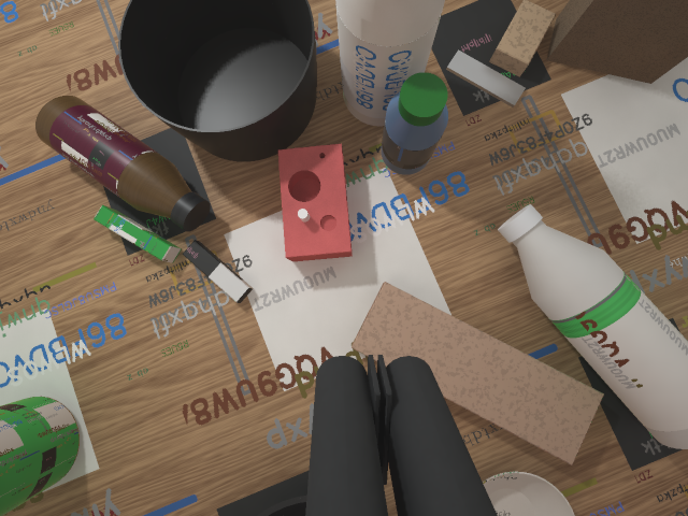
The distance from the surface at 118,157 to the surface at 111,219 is 5.5 centimetres.
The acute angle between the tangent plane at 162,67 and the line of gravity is 6 degrees.
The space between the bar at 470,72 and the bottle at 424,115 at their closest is 6.0 centimetres.
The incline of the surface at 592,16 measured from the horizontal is 90 degrees.
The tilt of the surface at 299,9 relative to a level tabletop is 86 degrees.
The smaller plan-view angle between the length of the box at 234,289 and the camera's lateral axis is 40 degrees.
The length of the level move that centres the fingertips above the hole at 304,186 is 11.9 centimetres.
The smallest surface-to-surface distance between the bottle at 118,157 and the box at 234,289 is 0.8 centimetres.
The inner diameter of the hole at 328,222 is 1.3 centimetres.
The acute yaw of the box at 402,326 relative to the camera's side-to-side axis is 27 degrees.
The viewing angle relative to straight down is 6 degrees.
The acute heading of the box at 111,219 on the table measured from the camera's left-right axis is 30 degrees.
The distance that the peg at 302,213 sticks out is 1.3 centimetres.
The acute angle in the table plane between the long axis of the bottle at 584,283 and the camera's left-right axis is 51 degrees.
